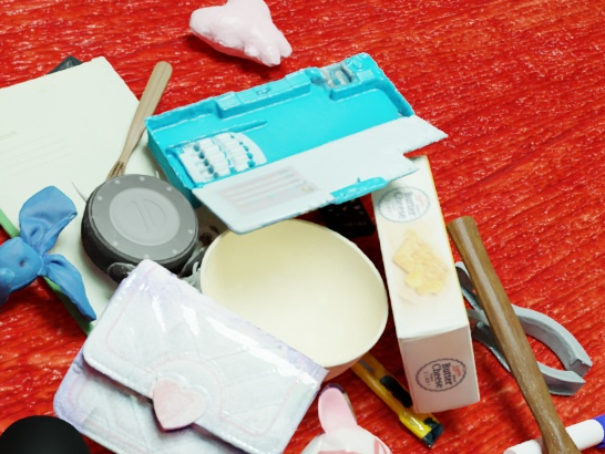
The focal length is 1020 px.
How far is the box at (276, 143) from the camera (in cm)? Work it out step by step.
Edge pixels: (170, 181), (412, 107)
Real span across the view ≈ 21.9 cm
Span in pixels = √((412 - 170)² + (181 - 107)²) = 253 px
Distance = focal length × real span / span in pixels = 1020 × 21.9 / 253 = 88.3 cm
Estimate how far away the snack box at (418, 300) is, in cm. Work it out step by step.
Edge pixels: (413, 161), (467, 406)
Real span across the view ≈ 21.4 cm
Span in pixels = √((467 - 413)² + (406 - 161)²) = 251 px
Distance = focal length × real span / span in pixels = 1020 × 21.4 / 251 = 87.0 cm
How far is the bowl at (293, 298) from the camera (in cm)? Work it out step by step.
Edge pixels: (218, 236), (375, 344)
Real span across the view ≈ 15.4 cm
Span in pixels = √((375 - 218)² + (344 - 236)²) = 191 px
Distance = focal length × real span / span in pixels = 1020 × 15.4 / 191 = 82.2 cm
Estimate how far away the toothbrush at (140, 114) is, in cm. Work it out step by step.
Edge pixels: (166, 62), (114, 178)
Real span across the view ≈ 11.1 cm
Span in pixels = √((166 - 114)² + (178 - 62)²) = 127 px
Distance = focal length × real span / span in pixels = 1020 × 11.1 / 127 = 89.1 cm
